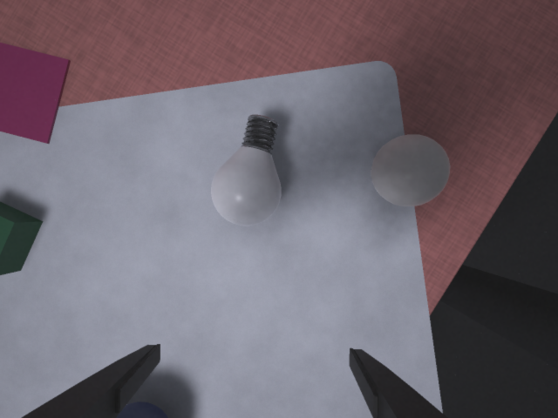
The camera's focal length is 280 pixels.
- nearer the camera, the spot at [134, 272] or the ball @ [410, 170]: the ball @ [410, 170]
- the bulb @ [249, 177] depth: 20 centimeters
- true distance the bulb @ [249, 177] to the ball @ [410, 170]: 11 centimeters
- nearer item, the spot at [342, 212] vs the spot at [455, 375]: the spot at [342, 212]
- the tile @ [30, 91]–the spot at [221, 3] distance: 19 centimeters
